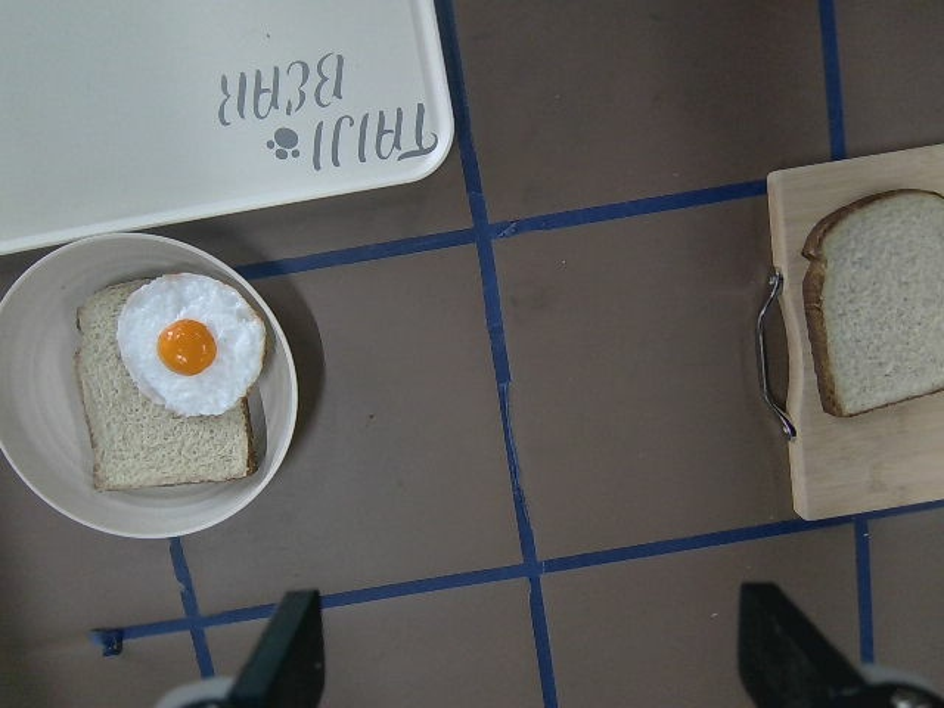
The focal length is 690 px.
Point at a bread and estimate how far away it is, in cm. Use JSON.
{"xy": [873, 283], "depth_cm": 43.6}
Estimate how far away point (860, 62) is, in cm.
43.5
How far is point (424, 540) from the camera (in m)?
0.483
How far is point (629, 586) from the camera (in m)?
0.493
